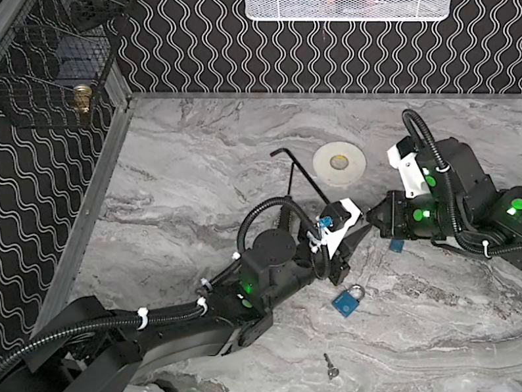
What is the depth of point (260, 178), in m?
1.071
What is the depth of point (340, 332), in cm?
86.3
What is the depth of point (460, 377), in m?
0.820
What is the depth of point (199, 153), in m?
1.116
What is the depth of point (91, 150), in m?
1.128
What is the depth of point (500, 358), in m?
0.840
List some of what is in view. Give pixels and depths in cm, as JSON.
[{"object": "white tape roll", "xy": [340, 164], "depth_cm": 108.8}, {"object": "brass padlock in basket", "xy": [81, 91], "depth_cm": 82.5}, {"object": "black hex key", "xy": [283, 150], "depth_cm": 111.7}, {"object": "black wire basket", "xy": [51, 66], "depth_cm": 95.2}, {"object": "large blue padlock", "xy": [348, 300], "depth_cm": 88.9}]
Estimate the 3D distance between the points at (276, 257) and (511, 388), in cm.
48.9
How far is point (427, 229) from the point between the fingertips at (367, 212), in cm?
13.9
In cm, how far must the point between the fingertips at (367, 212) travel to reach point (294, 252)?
17.3
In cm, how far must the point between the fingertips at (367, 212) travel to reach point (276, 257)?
19.3
